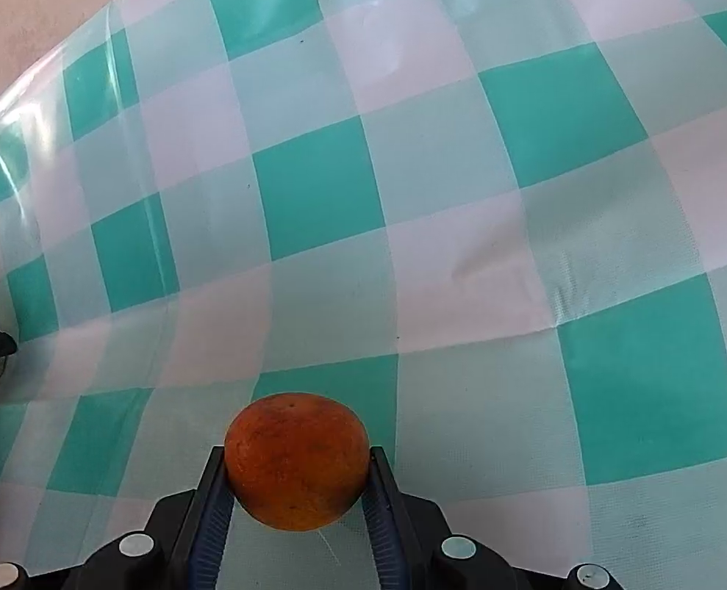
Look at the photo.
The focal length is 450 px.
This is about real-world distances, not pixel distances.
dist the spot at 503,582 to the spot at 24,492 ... 0.23 m.
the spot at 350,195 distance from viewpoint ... 0.19 m.
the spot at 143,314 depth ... 0.23 m.
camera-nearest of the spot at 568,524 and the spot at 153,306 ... The spot at 568,524.
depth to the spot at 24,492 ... 0.17 m.
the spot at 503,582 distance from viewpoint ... 0.06 m.
